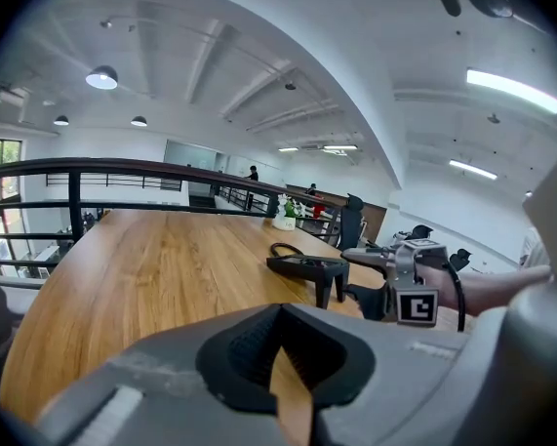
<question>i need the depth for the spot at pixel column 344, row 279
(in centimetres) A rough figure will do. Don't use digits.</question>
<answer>thirty-two centimetres</answer>
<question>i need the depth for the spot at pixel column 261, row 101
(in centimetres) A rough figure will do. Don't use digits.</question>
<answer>three hundred sixty-six centimetres</answer>
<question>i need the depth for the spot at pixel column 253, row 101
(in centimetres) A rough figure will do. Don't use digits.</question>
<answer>three hundred seventy-two centimetres</answer>
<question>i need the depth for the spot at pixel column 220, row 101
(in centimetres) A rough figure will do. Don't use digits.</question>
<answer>three hundred ninety-one centimetres</answer>
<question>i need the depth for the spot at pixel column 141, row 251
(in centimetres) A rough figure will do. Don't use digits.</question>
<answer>twenty-nine centimetres</answer>
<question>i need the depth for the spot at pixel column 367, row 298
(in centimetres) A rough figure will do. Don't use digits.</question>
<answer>twenty-two centimetres</answer>
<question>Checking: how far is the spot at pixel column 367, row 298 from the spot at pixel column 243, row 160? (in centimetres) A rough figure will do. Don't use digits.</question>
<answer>six hundred forty-three centimetres</answer>
